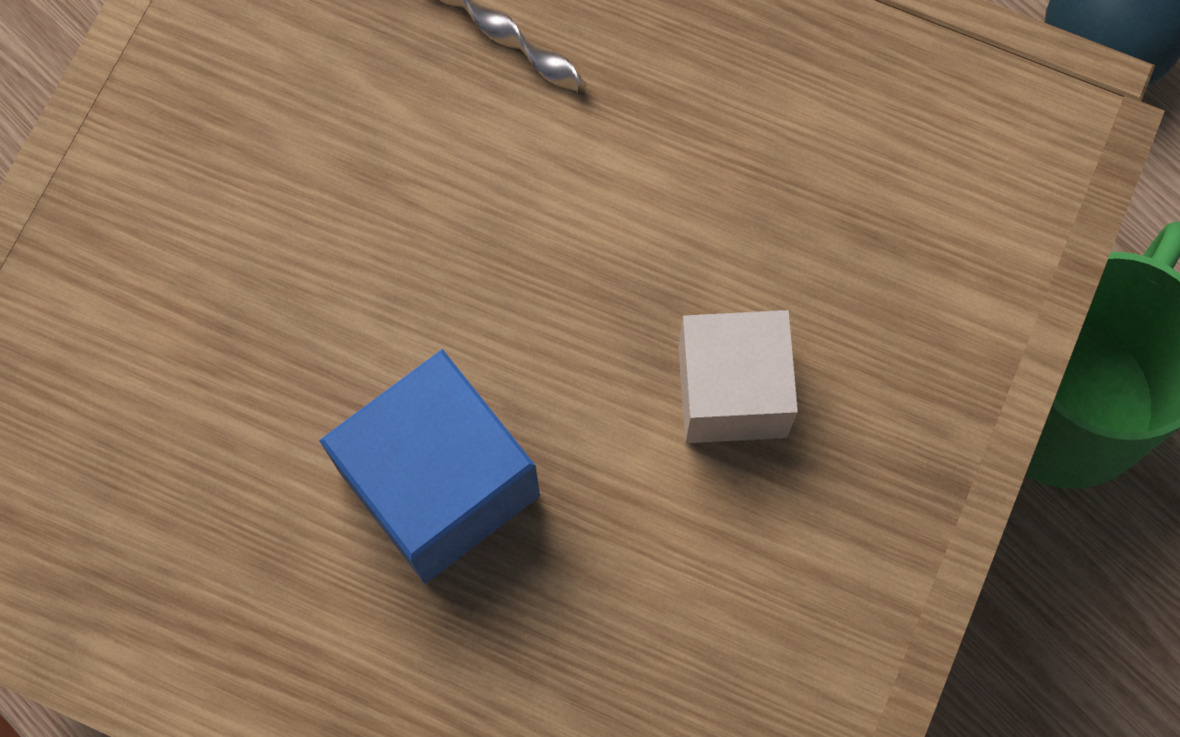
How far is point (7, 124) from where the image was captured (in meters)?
0.872

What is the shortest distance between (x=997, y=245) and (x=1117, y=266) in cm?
23.3

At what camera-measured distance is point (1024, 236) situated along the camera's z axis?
21.72 inches

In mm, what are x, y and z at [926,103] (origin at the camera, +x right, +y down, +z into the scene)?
(106, -83, 564)

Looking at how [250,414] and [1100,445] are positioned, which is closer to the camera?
[250,414]

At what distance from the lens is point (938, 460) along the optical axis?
0.532 meters

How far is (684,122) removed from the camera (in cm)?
56.3

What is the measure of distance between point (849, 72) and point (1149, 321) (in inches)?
11.51

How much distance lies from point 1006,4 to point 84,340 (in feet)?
1.727

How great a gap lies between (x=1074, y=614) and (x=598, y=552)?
0.356 meters

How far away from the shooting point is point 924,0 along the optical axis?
0.574 m

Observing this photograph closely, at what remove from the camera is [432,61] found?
569mm

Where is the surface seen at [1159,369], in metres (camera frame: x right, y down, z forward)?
(0.257, 0.001, 0.811)

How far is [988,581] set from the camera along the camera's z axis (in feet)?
2.650

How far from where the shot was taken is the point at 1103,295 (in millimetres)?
796

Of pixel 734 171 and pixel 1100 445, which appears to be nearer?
pixel 734 171

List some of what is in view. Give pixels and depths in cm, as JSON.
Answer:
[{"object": "block", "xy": [433, 465], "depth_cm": 48.9}]

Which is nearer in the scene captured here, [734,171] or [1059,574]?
[734,171]
